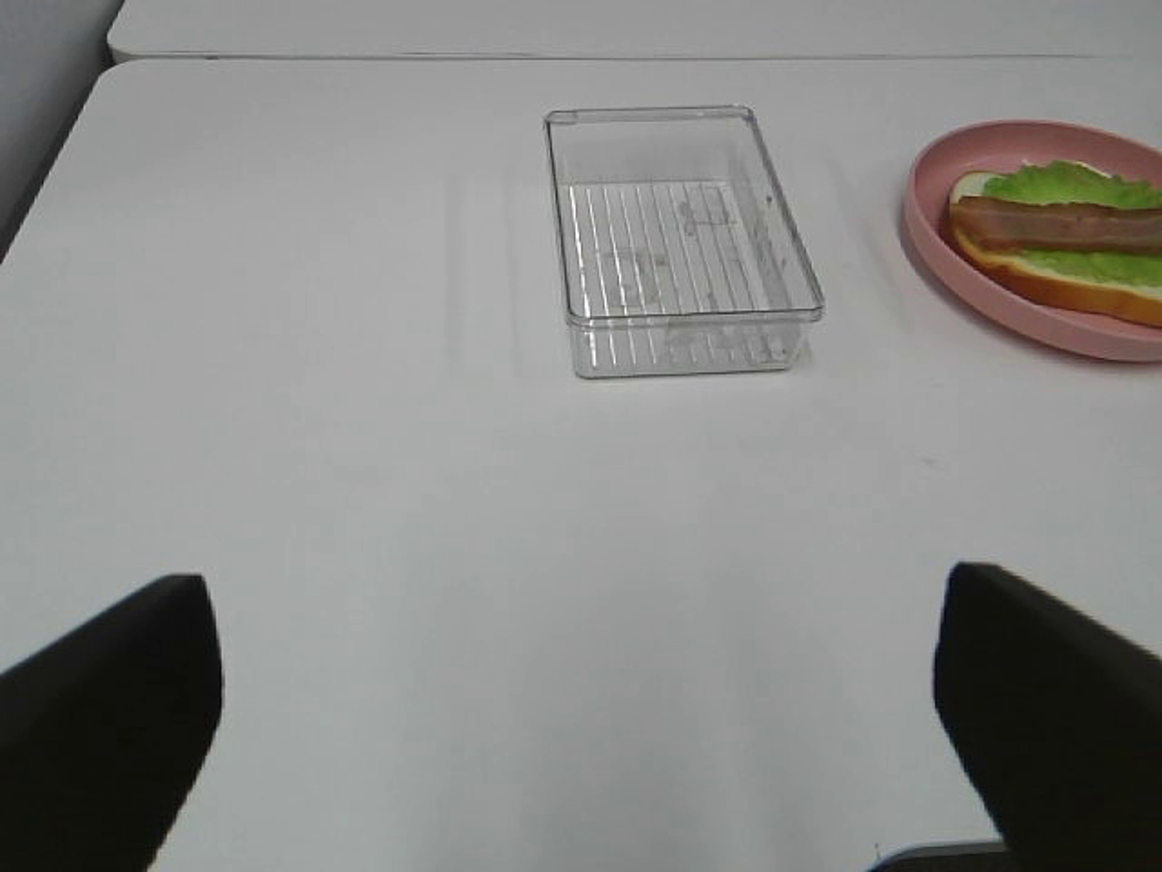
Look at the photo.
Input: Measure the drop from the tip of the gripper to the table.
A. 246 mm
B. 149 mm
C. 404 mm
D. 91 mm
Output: A.
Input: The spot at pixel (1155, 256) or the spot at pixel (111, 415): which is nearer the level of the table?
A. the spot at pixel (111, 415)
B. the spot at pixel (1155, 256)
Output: A.
